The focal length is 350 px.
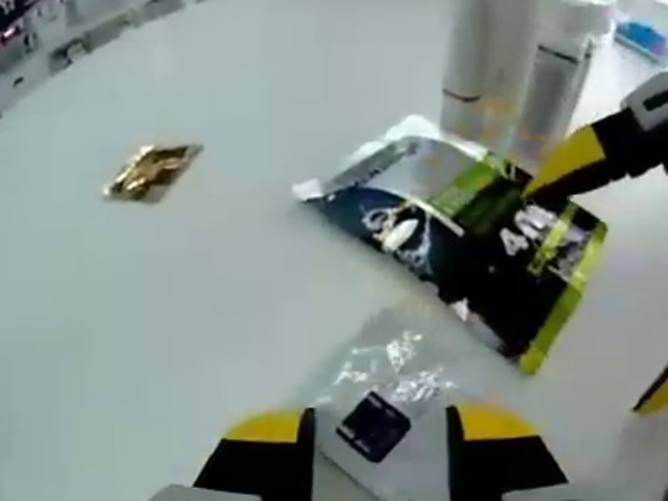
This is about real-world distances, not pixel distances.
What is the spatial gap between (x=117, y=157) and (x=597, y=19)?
38.7 centimetres

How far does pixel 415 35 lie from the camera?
0.39 meters

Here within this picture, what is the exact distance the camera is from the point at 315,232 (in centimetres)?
19.0

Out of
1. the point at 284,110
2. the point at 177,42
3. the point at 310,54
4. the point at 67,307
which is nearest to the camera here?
the point at 67,307

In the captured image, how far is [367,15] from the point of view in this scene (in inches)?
18.62

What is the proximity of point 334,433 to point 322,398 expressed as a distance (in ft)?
0.05

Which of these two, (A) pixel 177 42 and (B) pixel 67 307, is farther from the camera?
(A) pixel 177 42

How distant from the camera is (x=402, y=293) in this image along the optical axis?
0.530 ft

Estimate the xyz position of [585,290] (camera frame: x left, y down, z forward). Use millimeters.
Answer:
(-131, 21, 150)

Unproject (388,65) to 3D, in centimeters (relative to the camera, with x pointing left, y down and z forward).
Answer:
(-5.3, -19.1, 32.6)

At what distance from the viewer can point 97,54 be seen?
613mm

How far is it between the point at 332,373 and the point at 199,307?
7.5 centimetres

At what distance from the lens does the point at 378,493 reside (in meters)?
0.11

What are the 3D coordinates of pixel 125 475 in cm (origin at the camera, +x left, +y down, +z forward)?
(9.7, 9.9, 11.4)

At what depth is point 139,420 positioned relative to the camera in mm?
131

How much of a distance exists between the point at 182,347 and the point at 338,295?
80 millimetres

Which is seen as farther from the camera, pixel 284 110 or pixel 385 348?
pixel 284 110

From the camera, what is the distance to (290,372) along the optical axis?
0.470 feet

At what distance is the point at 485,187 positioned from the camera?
0.20 metres

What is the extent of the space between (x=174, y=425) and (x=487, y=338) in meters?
0.14

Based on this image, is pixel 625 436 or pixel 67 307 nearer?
pixel 625 436

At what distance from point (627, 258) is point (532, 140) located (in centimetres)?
10.4

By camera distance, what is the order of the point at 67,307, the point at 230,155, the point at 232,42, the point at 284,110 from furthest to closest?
the point at 232,42 > the point at 284,110 > the point at 230,155 > the point at 67,307
